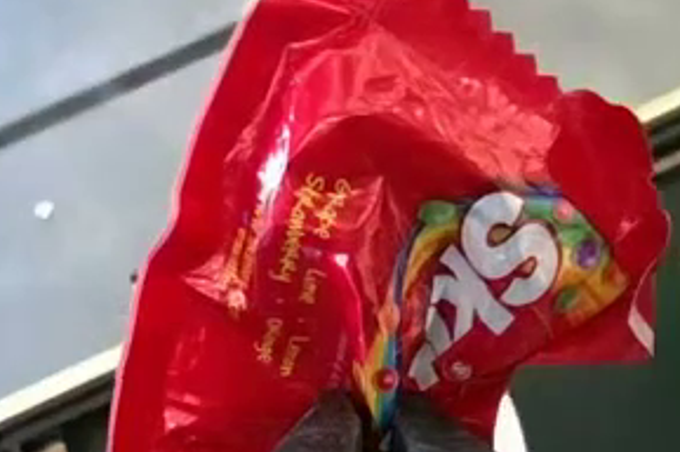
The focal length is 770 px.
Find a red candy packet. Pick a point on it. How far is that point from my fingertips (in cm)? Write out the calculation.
Where the fingertips would meet: pixel (374, 434), depth ≈ 11.0 cm
Red candy packet: pixel (372, 246), depth ≈ 10.4 cm
Forward = object depth - fingertip depth = 10.4 - 11.0 = -0.6 cm
Right of the fingertips ≈ -0.1 cm
Down from the fingertips ≈ -2.6 cm
Total distance = sqrt(forward^2 + right^2 + down^2) = sqrt((-0.6)^2 + (-0.1)^2 + (-2.6)^2) = 2.7 cm
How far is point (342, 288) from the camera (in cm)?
10.6
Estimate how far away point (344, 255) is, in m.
0.105
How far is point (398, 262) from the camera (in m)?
0.106
